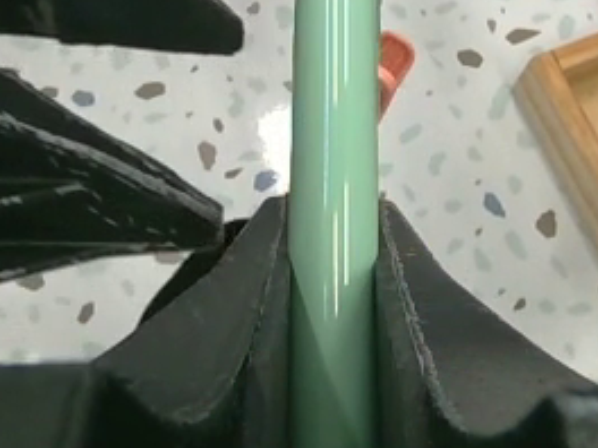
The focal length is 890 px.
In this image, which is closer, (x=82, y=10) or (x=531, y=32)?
(x=82, y=10)

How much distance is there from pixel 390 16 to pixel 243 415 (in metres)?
0.593

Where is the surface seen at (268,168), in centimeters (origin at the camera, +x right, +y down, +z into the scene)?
(-2.0, -3.8, 60.4)

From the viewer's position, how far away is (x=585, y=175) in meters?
0.575

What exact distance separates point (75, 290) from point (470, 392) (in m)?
0.525

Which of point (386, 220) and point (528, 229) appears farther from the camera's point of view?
point (528, 229)

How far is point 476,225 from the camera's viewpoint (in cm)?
60.0

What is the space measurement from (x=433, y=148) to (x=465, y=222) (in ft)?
0.185

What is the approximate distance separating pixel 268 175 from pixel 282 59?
0.086 m

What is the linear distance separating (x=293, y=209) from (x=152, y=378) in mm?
41

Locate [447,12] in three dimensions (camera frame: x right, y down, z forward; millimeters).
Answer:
(109, -156, 641)

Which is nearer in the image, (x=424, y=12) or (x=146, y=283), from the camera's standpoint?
(x=146, y=283)

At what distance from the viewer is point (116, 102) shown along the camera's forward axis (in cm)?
61.1

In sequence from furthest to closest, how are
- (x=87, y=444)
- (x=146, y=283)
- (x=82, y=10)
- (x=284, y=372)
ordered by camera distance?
(x=146, y=283) > (x=82, y=10) > (x=284, y=372) > (x=87, y=444)

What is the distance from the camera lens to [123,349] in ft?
0.293

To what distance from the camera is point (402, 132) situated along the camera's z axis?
2.019 feet

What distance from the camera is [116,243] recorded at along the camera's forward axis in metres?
0.216

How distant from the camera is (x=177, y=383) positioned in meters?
0.079

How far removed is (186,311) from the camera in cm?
9.9

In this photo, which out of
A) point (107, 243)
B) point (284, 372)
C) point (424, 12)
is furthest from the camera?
point (424, 12)

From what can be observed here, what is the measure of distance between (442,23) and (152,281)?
0.275m

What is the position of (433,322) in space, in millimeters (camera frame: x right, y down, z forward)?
(14, 10, 96)

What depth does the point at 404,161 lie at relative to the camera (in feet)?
2.001
